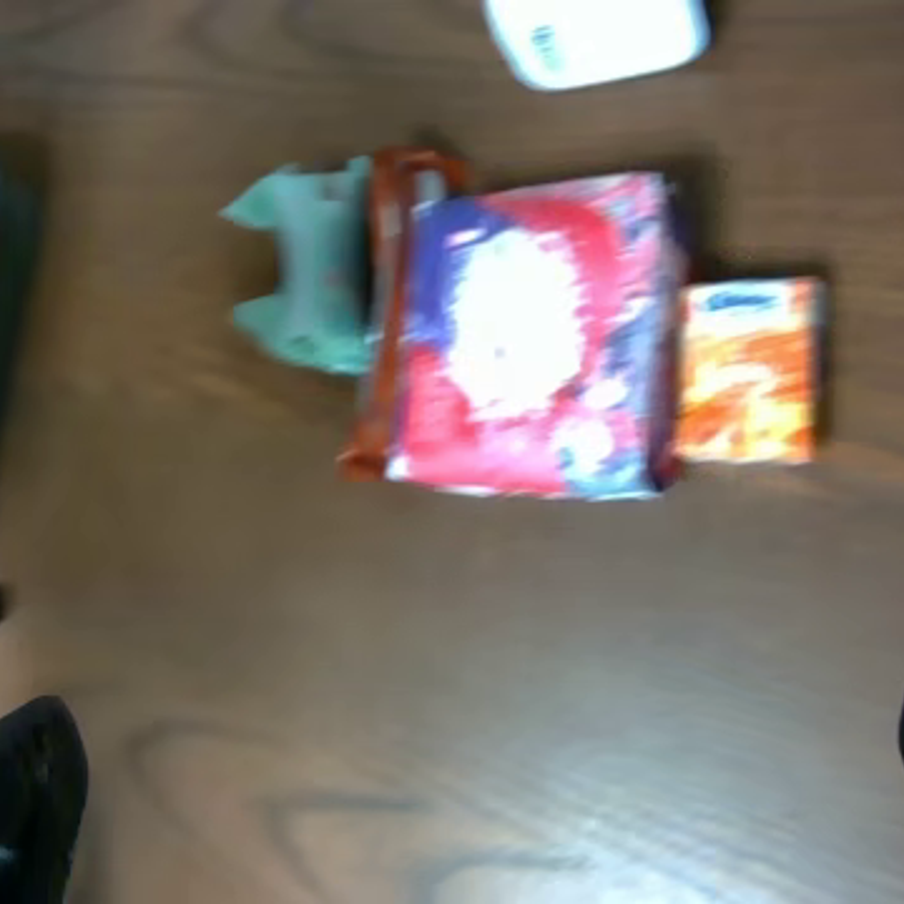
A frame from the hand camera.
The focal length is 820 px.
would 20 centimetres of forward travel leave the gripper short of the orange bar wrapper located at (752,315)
yep
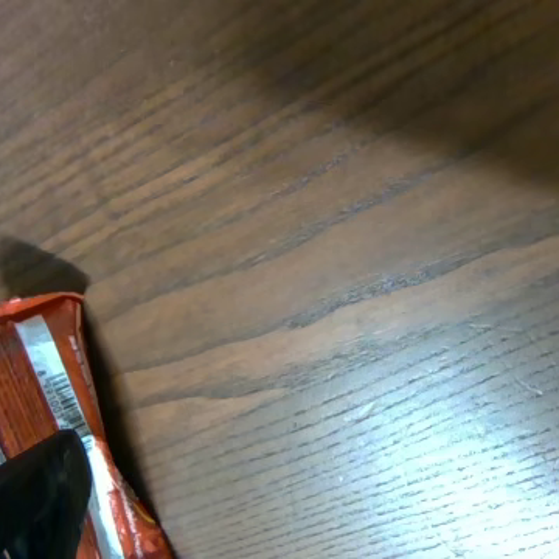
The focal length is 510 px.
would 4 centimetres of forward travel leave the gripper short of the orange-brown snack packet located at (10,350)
yep
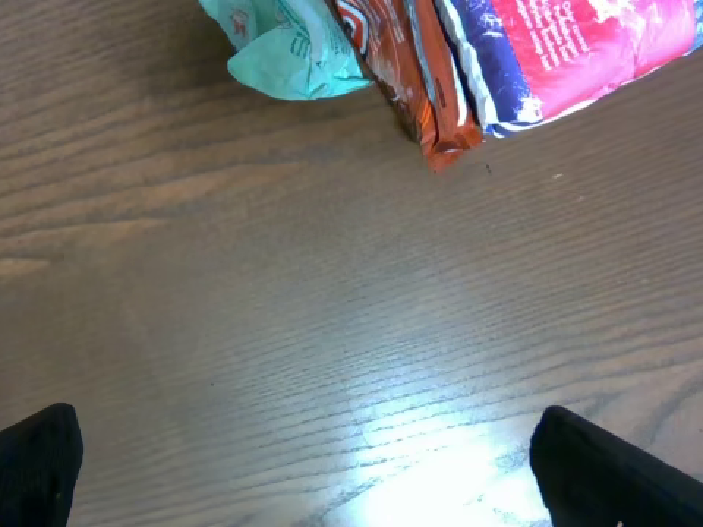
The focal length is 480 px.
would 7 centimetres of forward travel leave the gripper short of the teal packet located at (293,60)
yep
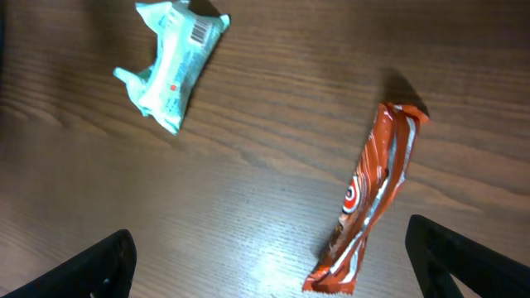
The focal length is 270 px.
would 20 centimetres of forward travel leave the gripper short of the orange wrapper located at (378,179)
nope
